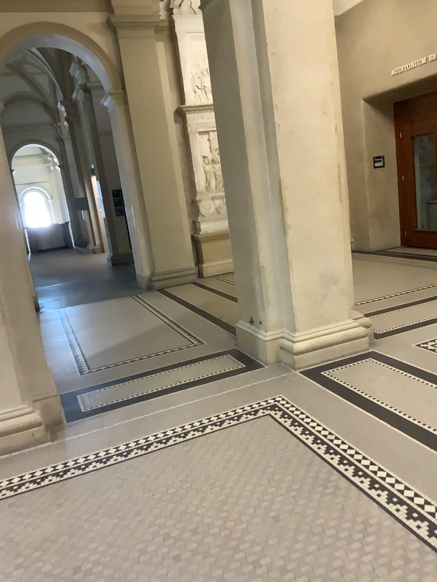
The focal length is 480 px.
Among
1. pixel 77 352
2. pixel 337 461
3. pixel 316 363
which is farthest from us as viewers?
pixel 77 352

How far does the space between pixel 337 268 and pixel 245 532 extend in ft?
7.78

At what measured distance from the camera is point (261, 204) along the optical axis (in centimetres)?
379

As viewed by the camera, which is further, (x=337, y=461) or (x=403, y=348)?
(x=403, y=348)

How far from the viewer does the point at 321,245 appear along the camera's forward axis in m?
3.90

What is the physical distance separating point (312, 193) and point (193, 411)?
6.19 feet

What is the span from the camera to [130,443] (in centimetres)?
300

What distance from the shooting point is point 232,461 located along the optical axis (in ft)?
8.80

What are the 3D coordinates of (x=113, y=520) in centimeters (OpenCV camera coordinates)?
(-50, 113, 231)

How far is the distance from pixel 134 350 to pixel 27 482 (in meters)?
2.13

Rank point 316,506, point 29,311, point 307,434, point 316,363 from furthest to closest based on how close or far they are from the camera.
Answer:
point 316,363
point 29,311
point 307,434
point 316,506

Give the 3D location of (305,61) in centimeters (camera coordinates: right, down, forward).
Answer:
(65, -166, 361)

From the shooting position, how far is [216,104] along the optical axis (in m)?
3.94

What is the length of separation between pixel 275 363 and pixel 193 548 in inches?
80.6

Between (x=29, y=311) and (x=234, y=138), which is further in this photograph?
(x=234, y=138)

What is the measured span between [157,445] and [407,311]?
9.98ft

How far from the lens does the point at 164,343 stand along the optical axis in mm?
4898

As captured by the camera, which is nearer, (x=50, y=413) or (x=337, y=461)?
(x=337, y=461)

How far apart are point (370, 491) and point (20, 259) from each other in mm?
2549

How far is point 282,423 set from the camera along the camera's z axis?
3.03 m

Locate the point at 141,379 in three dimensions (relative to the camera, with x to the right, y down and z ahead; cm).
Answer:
(-64, 80, 406)

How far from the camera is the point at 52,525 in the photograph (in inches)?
92.3

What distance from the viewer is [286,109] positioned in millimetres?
3615
